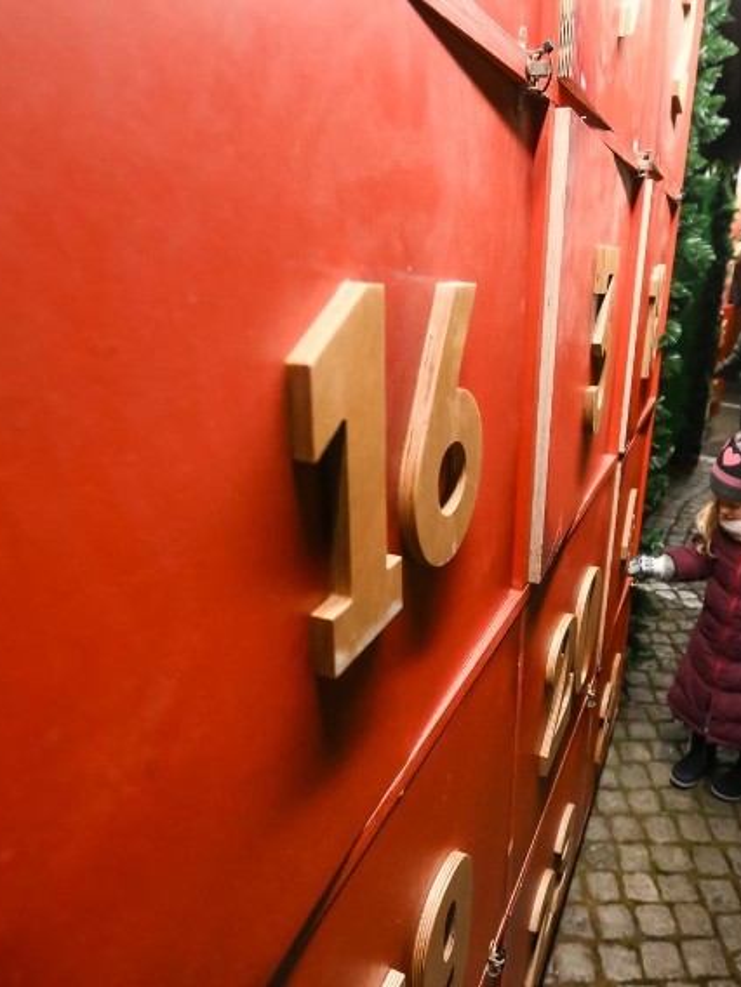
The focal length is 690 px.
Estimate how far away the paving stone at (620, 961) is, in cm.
256.1
